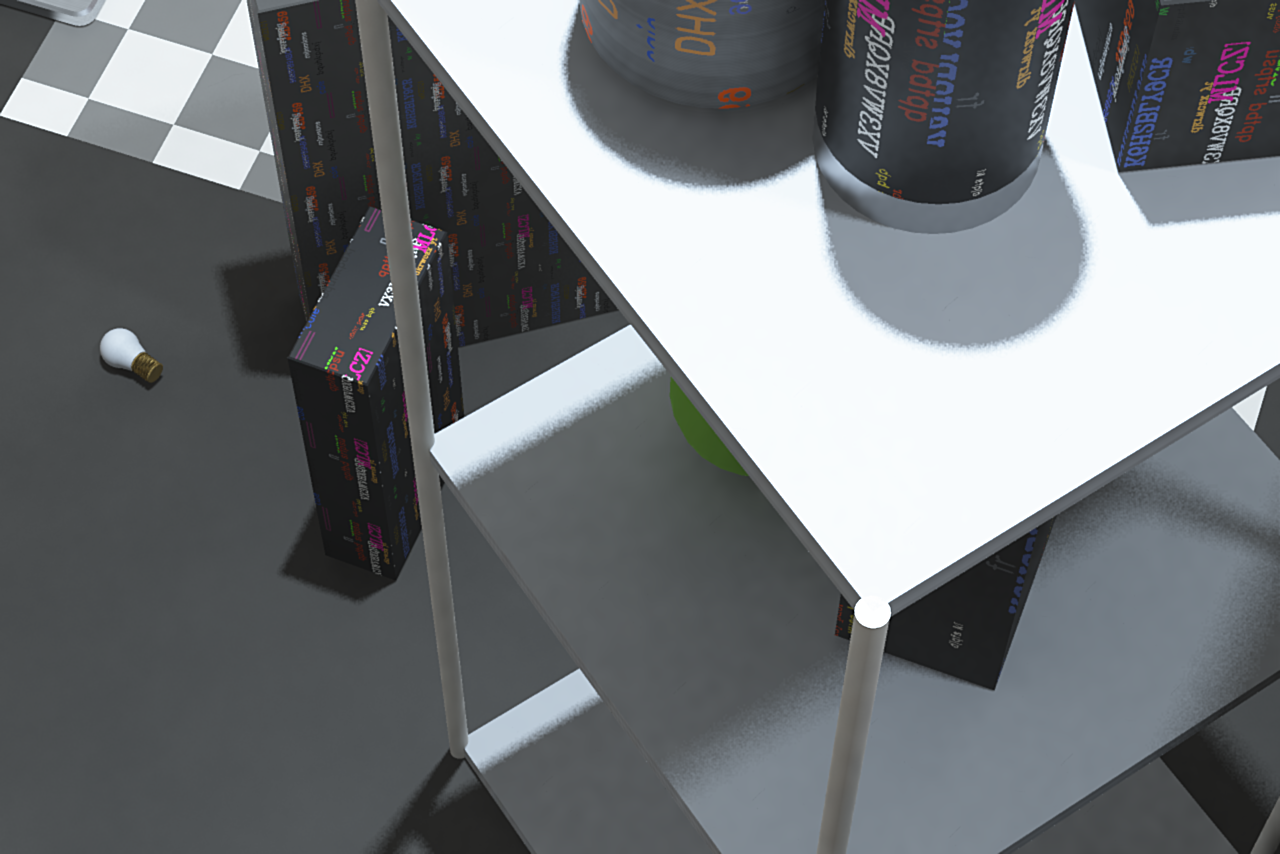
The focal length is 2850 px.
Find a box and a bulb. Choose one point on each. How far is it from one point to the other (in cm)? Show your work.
Box: at (370, 396), depth ≈ 126.2 cm
Bulb: at (129, 354), depth ≈ 146.1 cm
Offset across the image ≈ 14.4 cm
Depth offset = 146.1 − 126.2 = 19.9 cm
Straight-line distance = √(offset across the image² + depth offset²) = √(14.4² + 19.9²) = 24.6 cm
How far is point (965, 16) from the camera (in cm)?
73.1
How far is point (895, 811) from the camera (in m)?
1.035
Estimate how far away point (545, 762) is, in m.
1.354
